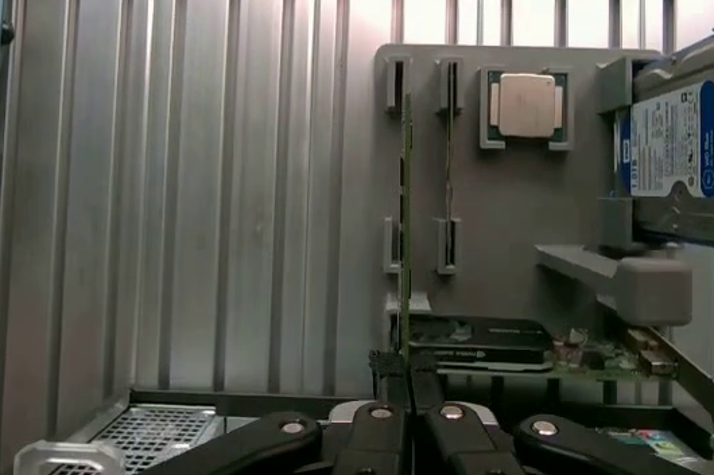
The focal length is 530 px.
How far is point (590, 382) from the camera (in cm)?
37.4
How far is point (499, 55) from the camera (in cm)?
37.9
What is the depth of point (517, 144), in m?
0.375
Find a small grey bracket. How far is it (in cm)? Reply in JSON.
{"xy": [447, 230], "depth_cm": 35.4}
